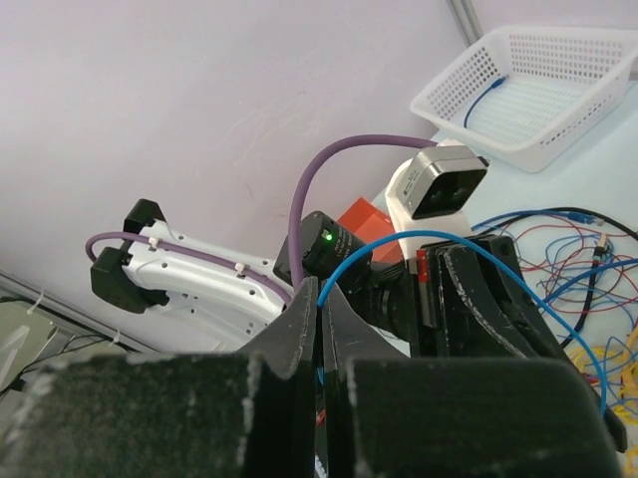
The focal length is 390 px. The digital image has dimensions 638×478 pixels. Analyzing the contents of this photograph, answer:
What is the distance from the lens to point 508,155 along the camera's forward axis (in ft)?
2.11

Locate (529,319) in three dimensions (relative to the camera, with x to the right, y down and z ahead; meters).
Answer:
(0.116, 0.044, 0.218)

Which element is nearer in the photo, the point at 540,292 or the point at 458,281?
the point at 458,281

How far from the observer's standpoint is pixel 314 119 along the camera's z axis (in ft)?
2.67

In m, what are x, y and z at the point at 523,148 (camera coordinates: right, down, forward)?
(0.302, -0.140, 0.583)

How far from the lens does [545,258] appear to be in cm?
56.4

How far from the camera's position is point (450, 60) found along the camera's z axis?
899 millimetres

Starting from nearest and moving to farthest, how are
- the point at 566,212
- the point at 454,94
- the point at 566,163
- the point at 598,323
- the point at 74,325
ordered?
the point at 598,323
the point at 566,212
the point at 566,163
the point at 74,325
the point at 454,94

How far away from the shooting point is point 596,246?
520 millimetres

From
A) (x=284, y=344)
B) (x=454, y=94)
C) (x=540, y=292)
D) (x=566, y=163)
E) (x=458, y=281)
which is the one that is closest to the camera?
(x=284, y=344)

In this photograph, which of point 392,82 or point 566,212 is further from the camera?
point 392,82

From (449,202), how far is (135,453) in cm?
24.0

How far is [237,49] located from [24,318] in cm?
62.5

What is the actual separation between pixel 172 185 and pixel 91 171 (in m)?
0.14

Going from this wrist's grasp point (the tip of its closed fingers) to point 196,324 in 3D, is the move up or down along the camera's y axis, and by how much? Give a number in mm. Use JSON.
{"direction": "down", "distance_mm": 90}

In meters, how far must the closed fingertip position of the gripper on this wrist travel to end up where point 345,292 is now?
0.15

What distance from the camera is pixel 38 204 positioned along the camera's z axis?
664mm

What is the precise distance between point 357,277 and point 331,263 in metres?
0.02

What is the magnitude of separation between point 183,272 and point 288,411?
364 millimetres

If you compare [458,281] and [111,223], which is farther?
[111,223]

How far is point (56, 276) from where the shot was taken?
720 millimetres

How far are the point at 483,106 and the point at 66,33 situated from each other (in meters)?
0.79

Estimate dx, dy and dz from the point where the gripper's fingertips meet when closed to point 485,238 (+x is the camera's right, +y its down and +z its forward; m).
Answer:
(0.102, -0.019, 0.092)

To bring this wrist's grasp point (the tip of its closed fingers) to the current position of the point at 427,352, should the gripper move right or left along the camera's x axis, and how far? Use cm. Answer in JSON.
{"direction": "right", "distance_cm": 6.6}

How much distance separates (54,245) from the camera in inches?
27.50

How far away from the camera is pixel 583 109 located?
23.04 inches

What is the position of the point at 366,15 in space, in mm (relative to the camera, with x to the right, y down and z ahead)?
(86, -455, 777)
